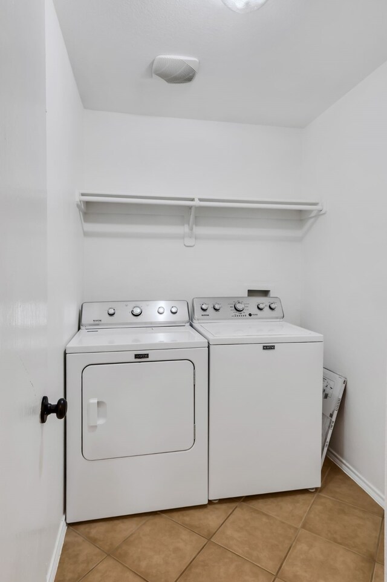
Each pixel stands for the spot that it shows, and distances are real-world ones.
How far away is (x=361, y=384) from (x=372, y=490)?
0.55 meters

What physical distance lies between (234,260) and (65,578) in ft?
6.67

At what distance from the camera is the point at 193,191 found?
251 centimetres

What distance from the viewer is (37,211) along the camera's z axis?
76cm

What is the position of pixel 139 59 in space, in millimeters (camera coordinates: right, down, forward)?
(-286, -1222, 1768)

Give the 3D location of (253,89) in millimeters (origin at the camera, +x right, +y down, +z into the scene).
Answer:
(371, -1242, 2061)

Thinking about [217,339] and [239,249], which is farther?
[239,249]

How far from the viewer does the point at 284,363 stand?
181cm

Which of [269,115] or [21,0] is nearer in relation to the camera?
[21,0]

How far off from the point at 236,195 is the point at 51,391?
1910 mm

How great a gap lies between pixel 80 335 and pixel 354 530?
5.55 ft

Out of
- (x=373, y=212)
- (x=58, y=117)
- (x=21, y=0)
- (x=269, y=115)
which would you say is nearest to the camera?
(x=21, y=0)

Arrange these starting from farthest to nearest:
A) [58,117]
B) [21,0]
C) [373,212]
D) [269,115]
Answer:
[269,115] → [373,212] → [58,117] → [21,0]

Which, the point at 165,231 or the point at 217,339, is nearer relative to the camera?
the point at 217,339

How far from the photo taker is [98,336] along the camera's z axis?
1.89 meters

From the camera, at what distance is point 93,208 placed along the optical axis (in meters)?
2.35

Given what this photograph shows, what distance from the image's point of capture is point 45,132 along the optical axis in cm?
84

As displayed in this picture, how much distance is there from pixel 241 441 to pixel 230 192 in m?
1.74

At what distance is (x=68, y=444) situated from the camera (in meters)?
1.60

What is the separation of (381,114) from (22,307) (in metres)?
2.01

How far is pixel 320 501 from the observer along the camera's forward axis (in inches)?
70.2

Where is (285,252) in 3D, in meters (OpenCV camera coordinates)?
(0.73, -0.31, 2.65)

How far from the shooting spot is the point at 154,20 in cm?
148
